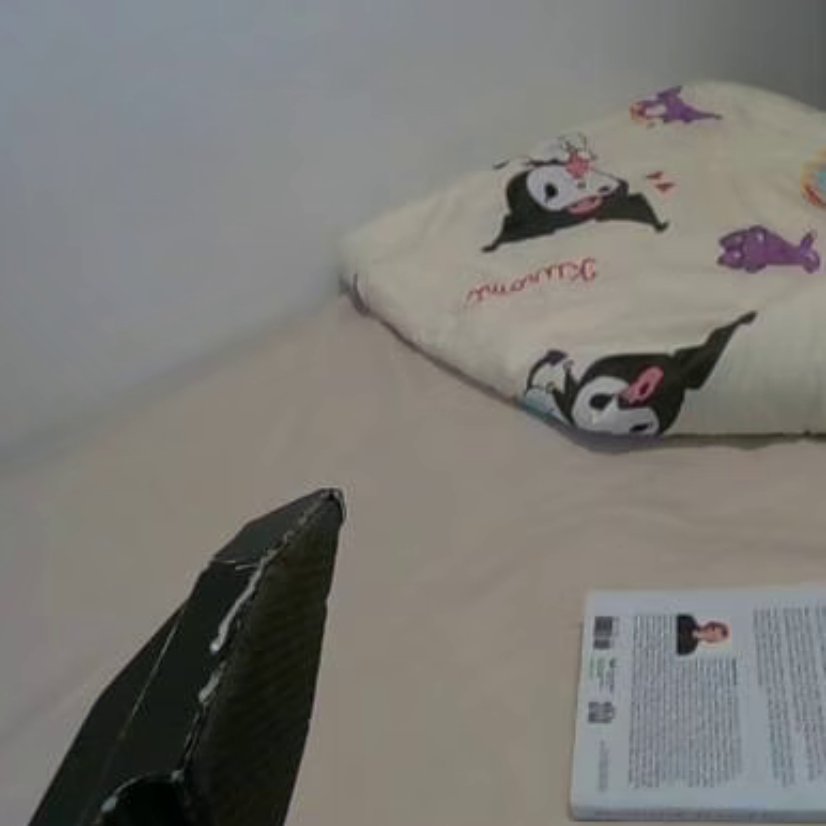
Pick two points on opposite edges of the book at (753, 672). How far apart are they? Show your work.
Actual span ~ 14.6 cm
Edges: (752, 820), (755, 589)
Span in pixels = sqrt((755 - 752)**2 + (820 - 589)**2) = 231 px
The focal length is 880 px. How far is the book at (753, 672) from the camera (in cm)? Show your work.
Depth = focal length * actual span / span in pixels = 880 * 14.6 / 231 = 55.6 cm
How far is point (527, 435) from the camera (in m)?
0.82
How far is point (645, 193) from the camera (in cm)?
108.0
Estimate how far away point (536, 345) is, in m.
0.86
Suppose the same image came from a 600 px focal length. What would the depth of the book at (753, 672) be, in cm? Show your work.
Depth = focal length * actual span / span in pixels = 600 * 14.6 / 231 = 37.9 cm
